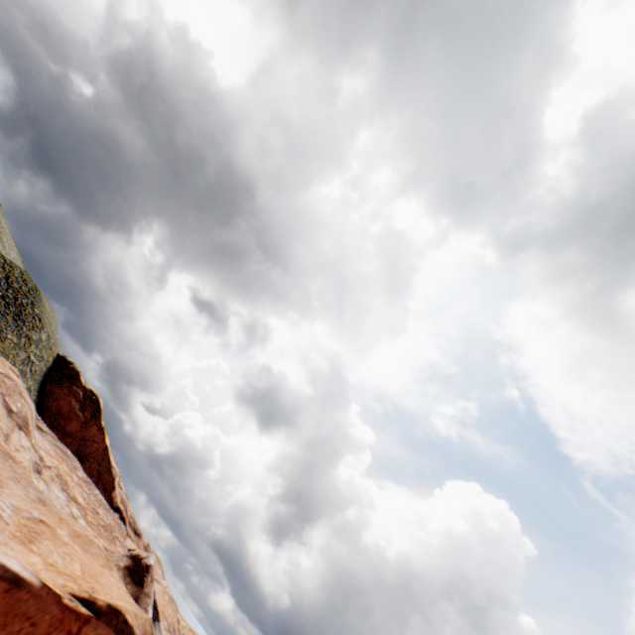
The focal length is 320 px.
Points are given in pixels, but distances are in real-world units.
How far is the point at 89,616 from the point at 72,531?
5.21 metres

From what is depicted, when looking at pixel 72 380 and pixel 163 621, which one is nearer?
pixel 163 621

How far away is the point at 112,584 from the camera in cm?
1207

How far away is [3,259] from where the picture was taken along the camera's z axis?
4612cm

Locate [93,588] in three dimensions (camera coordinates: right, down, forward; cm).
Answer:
(-718, 871, 1020)

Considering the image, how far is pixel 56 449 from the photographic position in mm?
32438

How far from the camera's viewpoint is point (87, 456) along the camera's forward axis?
46375 mm

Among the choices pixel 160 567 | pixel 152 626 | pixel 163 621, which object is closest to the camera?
pixel 152 626

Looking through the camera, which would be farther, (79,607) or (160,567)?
(160,567)

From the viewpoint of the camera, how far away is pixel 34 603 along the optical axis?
823cm

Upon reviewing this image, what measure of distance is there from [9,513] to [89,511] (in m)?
24.8

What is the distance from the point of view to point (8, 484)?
12.7 meters

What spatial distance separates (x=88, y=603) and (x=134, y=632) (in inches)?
83.9

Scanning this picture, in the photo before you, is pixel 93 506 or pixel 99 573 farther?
pixel 93 506

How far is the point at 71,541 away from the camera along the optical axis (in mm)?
12430

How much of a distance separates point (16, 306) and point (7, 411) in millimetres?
35176

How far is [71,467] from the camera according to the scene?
3262 cm

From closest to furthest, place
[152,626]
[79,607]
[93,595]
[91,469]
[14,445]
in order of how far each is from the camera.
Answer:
[79,607] → [93,595] → [152,626] → [14,445] → [91,469]

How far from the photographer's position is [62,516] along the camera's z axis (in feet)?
45.1

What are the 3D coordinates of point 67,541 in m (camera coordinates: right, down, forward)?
(-9.55, 8.56, 12.15)

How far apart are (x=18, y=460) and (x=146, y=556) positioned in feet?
50.9

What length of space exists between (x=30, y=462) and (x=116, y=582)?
8.36 meters

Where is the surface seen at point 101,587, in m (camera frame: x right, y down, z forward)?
(-7.49, 9.38, 11.02)
